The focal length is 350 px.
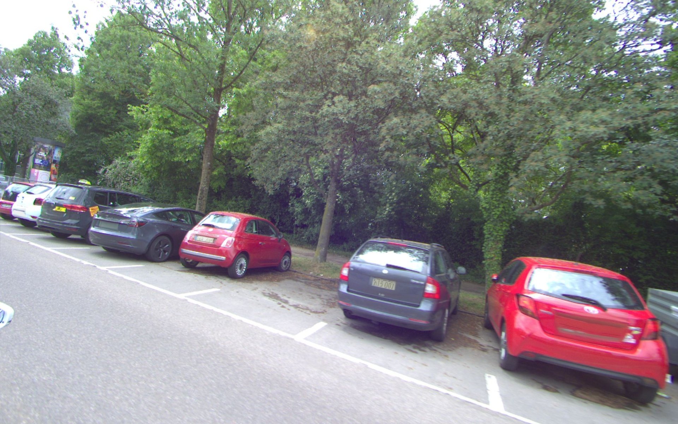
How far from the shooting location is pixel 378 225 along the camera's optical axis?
60.6 feet

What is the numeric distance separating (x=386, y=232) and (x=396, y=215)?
131 cm

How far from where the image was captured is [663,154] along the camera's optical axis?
606 cm

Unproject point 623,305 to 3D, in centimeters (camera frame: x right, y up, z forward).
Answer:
(355, -101, 438)

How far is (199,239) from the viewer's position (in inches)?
323

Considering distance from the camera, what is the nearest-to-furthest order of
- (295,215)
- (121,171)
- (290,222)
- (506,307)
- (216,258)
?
(506,307), (216,258), (295,215), (290,222), (121,171)

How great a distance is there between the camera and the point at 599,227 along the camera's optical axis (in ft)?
40.5

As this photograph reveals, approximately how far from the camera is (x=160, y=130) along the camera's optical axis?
2167 centimetres

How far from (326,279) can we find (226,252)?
10.5ft

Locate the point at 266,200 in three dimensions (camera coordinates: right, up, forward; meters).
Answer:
(-4.20, 1.11, 19.61)

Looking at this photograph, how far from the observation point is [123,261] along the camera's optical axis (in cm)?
823

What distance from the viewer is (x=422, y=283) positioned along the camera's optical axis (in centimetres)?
474

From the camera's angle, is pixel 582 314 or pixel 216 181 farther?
pixel 216 181

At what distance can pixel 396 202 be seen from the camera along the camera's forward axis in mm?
15530

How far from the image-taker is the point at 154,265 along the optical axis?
833 cm

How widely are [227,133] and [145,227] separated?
1379 centimetres

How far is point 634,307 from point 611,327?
50 centimetres

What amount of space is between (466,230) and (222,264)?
1018 centimetres

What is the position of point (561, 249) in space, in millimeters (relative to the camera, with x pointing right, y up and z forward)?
(7670, -937, 12106)

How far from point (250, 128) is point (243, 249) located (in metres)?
4.68

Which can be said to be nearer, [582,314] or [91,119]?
[582,314]

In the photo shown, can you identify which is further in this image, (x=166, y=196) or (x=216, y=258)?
(x=166, y=196)

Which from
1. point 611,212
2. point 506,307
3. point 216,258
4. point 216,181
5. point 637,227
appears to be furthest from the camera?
point 216,181
